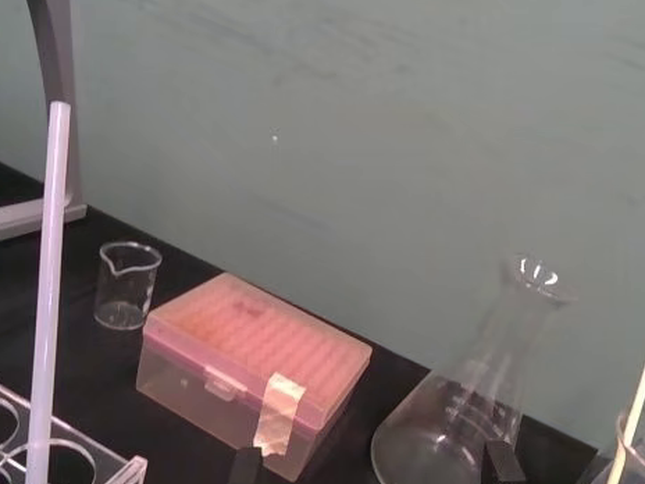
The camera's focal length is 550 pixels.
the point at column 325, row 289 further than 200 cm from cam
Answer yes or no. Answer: No
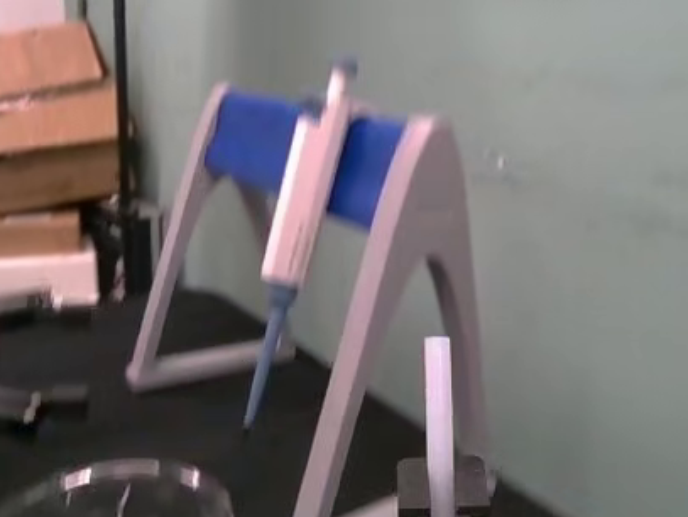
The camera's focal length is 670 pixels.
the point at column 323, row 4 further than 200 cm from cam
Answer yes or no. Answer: No
